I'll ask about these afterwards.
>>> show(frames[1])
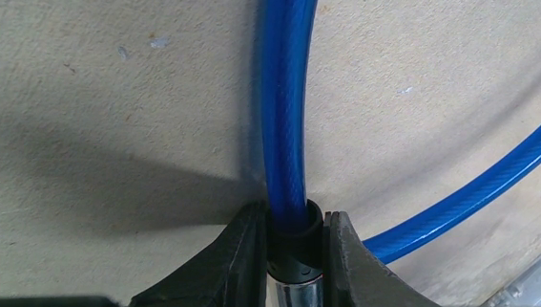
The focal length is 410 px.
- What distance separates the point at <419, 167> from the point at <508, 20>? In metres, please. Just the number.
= 0.073
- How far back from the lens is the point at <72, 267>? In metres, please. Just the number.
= 0.130
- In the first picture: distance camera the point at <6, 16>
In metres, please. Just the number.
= 0.083
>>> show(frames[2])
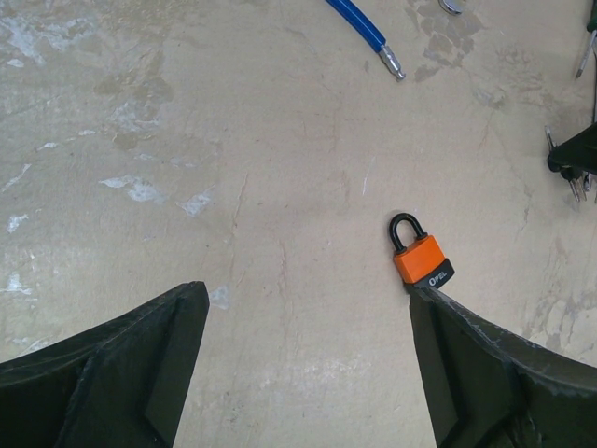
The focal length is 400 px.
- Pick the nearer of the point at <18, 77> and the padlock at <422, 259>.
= point at <18, 77>
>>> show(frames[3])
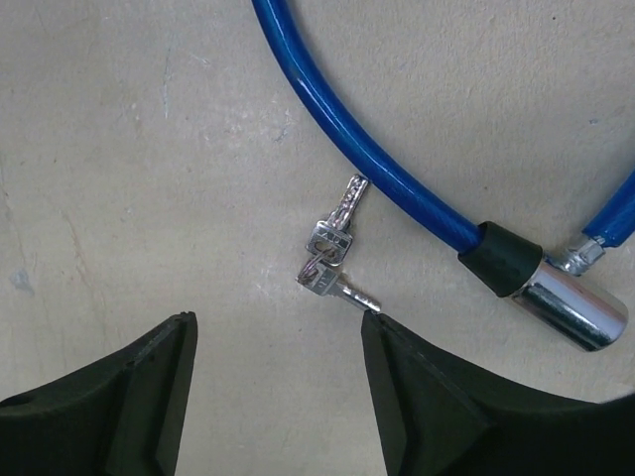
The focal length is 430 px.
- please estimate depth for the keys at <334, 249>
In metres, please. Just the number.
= 0.196
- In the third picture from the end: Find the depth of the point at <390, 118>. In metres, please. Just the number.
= 0.154
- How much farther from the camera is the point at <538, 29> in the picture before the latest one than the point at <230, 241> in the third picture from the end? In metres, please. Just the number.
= 0.335
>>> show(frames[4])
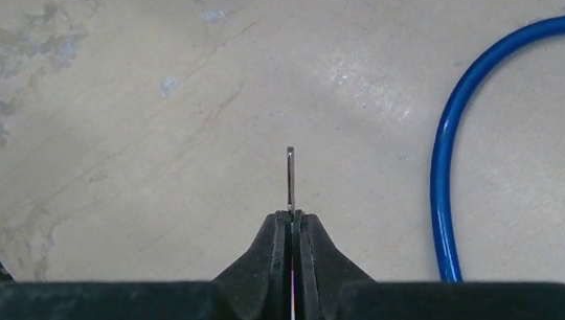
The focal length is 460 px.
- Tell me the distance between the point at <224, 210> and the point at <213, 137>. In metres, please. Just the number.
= 0.055
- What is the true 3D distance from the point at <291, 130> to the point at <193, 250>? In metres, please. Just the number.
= 0.105
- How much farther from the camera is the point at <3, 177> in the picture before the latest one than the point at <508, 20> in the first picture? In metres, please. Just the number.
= 0.074
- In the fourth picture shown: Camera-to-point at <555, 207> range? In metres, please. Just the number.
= 0.263
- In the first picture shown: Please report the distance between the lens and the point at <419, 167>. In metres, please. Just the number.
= 0.187
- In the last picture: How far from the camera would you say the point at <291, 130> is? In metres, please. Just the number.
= 0.319
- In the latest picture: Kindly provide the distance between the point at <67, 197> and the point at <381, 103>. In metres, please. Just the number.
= 0.243
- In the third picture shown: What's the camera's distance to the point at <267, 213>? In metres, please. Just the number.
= 0.200
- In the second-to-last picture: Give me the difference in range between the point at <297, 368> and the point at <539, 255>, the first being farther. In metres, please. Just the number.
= 0.062
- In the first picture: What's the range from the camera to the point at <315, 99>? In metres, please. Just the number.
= 0.131
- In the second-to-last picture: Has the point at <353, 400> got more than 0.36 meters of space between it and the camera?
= no
